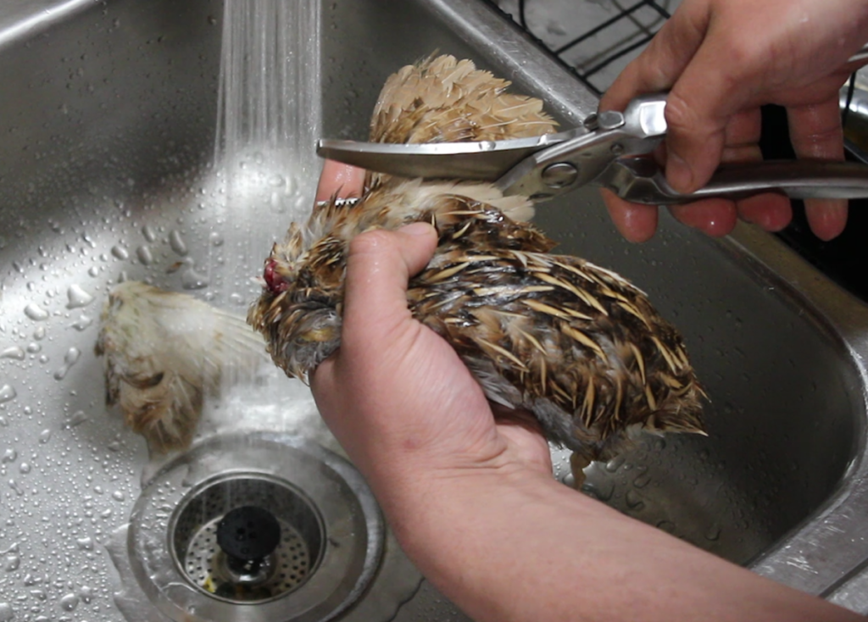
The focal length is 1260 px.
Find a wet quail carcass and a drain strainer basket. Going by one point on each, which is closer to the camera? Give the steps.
Wet quail carcass: pixel (486, 281), depth: about 45.6 cm
Drain strainer basket: pixel (218, 562), depth: about 61.8 cm
Comparison: 45.6 < 61.8
Answer: wet quail carcass
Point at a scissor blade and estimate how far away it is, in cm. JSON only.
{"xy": [438, 156], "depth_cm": 48.9}
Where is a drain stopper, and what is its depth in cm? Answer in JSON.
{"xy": [247, 538], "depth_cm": 58.6}
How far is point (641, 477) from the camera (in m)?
0.64
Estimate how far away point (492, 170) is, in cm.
50.4
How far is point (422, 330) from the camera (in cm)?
44.9
